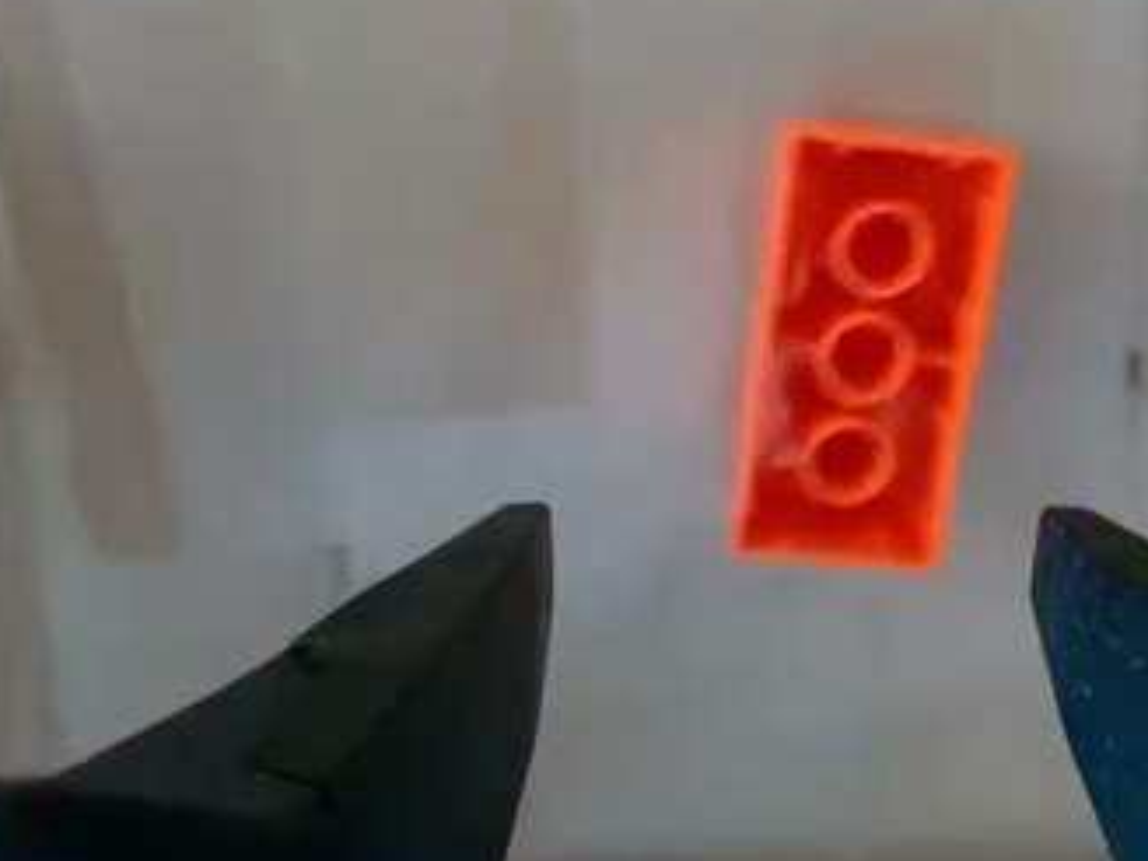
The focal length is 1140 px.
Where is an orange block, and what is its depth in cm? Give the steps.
Position in the image: (880, 271)
Endpoints: (831, 561), (902, 133)
Size in pixels = sqrt((902 - 831)^2 + (561 - 133)^2) = 434 px
Real size ≈ 6.8 cm
Depth = focal length * real size / size in pixels = 1140 * 6.8 / 434 = 17.9 cm
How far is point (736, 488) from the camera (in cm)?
18.6
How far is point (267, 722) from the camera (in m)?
0.064
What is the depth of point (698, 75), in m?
0.177
